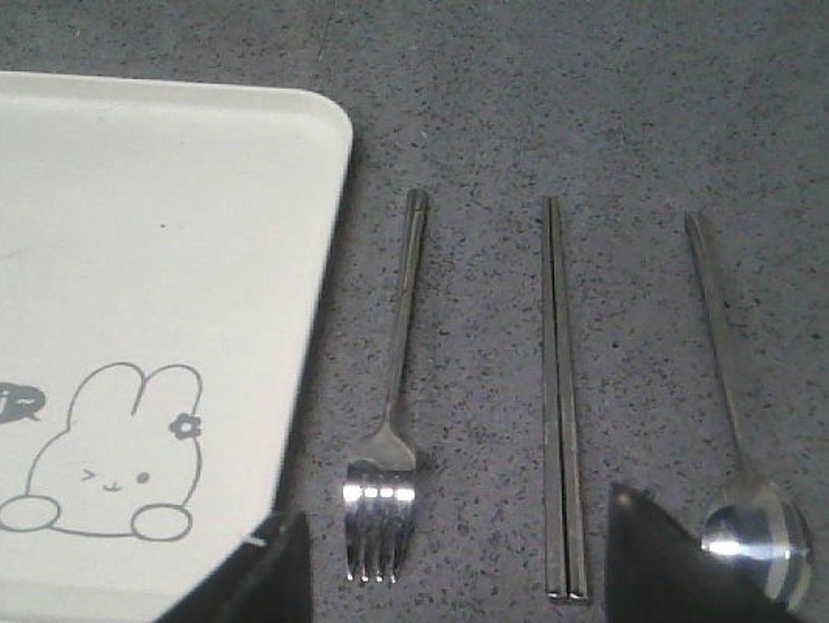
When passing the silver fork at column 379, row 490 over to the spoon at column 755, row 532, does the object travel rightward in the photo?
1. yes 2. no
1.
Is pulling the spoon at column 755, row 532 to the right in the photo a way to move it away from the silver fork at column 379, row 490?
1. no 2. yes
2.
